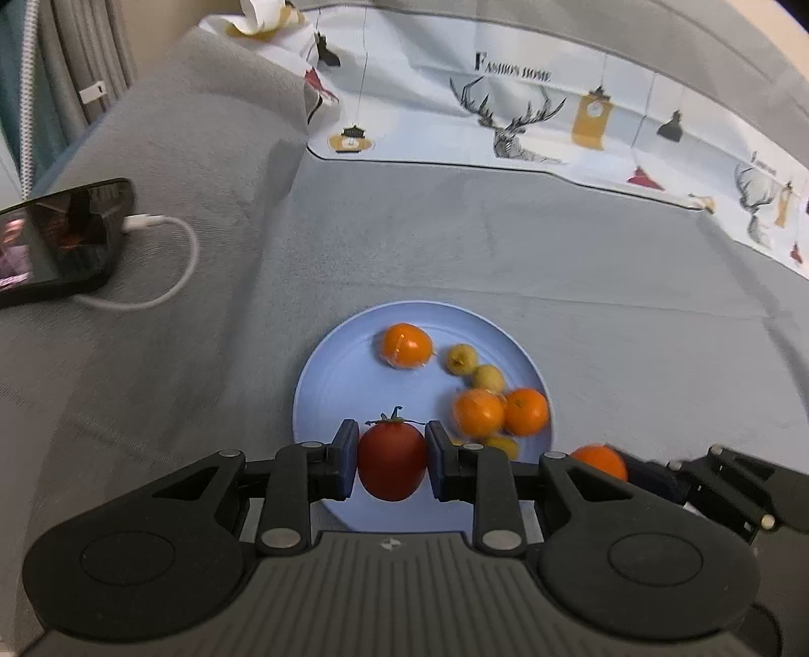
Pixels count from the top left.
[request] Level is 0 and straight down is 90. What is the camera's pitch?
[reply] 60°
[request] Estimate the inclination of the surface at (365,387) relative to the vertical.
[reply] 83°
